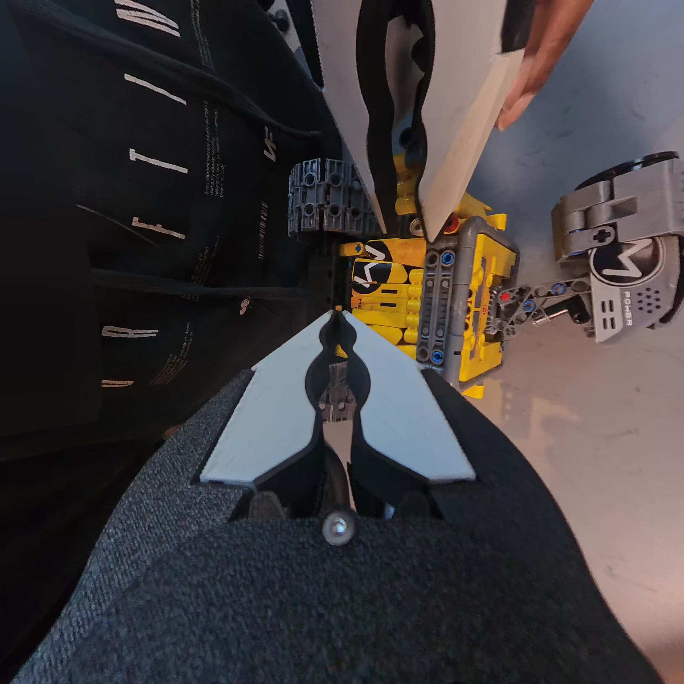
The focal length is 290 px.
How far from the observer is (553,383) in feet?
0.627

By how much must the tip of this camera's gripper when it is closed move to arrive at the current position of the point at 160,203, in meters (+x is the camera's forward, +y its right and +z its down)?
(0.042, -0.123, -0.079)

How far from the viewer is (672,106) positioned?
147 mm

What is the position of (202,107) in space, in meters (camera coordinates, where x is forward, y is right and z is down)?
(0.201, -0.097, -0.164)

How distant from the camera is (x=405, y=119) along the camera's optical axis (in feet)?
0.524

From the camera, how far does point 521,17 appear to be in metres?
0.073

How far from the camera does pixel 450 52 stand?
8.4 cm

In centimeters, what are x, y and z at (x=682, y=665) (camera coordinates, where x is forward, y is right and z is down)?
(15.7, 18.7, 17.7)

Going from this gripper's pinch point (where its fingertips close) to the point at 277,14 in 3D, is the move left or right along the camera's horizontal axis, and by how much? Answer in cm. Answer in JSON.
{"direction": "left", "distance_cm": 12.5}

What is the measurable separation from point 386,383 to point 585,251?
0.351ft

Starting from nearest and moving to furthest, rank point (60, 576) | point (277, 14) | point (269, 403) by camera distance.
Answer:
point (269, 403), point (60, 576), point (277, 14)

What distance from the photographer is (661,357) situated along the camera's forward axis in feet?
0.511

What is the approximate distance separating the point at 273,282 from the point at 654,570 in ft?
1.073

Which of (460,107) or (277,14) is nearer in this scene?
(460,107)

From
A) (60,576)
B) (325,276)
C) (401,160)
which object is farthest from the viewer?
(60,576)

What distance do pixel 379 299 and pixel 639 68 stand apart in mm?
185

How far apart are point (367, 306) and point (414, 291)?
0.031 metres

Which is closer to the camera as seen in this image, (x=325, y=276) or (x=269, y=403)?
(x=269, y=403)

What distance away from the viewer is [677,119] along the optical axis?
0.480ft

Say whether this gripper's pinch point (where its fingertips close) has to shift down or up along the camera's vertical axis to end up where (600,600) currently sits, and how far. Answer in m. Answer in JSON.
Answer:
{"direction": "down", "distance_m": 0.056}

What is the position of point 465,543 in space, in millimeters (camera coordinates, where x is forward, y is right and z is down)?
(50, 21, 35)

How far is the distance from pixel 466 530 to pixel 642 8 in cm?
27.0

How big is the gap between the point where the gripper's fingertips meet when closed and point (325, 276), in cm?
4.4

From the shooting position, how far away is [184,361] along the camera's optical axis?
23.7 centimetres

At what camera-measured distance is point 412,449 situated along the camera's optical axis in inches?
2.75

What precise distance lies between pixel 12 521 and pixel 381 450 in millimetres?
300

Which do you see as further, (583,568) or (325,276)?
(325,276)
